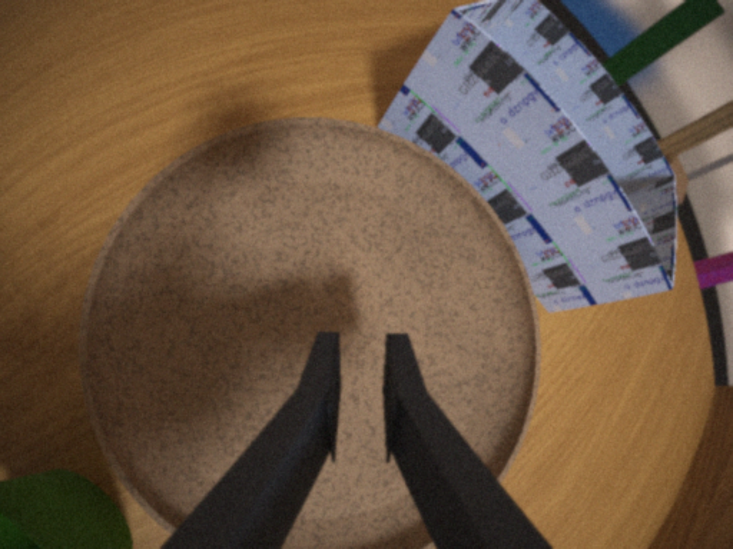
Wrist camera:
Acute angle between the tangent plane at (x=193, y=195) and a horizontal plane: 34°
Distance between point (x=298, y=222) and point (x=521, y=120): 11 cm
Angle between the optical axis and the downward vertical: 22°
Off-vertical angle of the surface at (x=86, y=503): 10°
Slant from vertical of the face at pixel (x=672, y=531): 0°
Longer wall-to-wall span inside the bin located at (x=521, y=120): 16 cm
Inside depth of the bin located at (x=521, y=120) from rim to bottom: 9 cm
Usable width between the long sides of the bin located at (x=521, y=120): 11 cm
